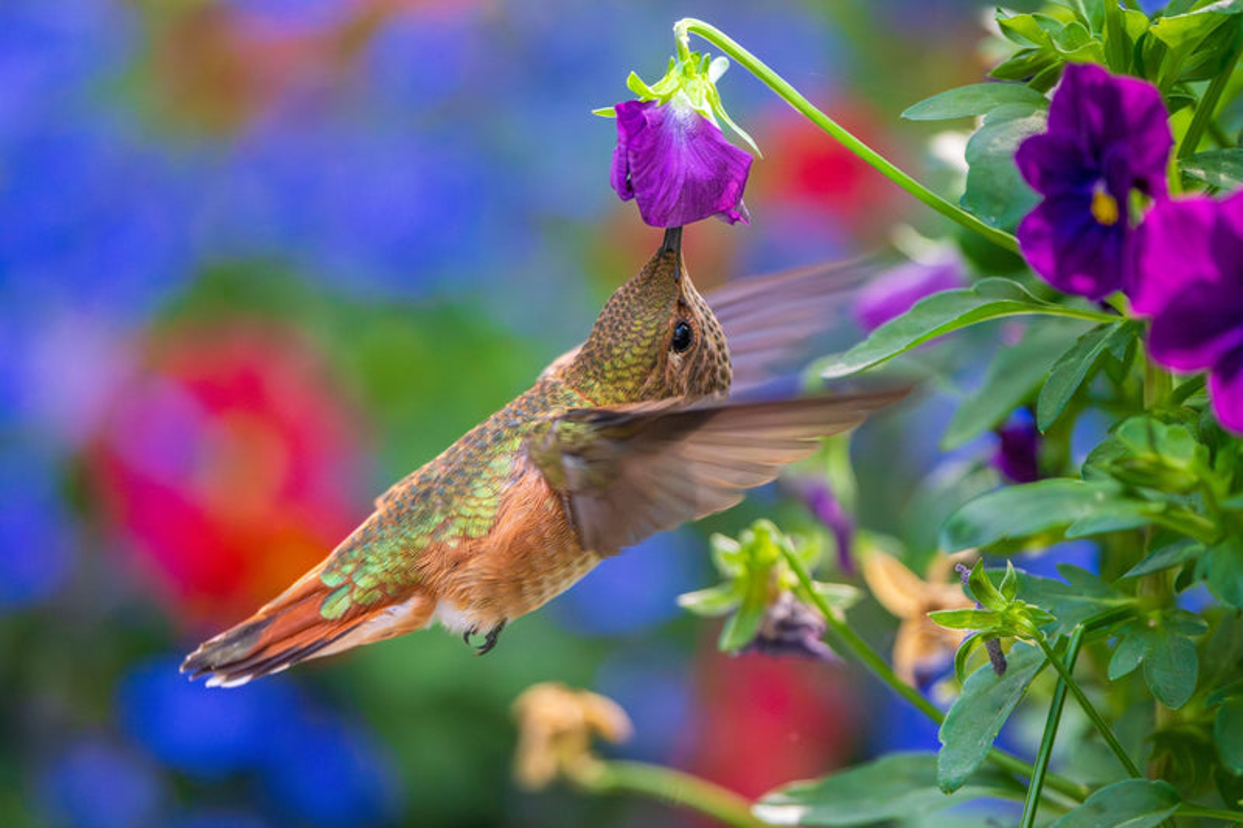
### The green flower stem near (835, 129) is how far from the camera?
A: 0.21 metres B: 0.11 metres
A: 0.21 metres

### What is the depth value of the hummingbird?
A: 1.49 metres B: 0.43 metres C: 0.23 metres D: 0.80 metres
C: 0.23 metres

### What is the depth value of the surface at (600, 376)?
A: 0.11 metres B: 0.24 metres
B: 0.24 metres

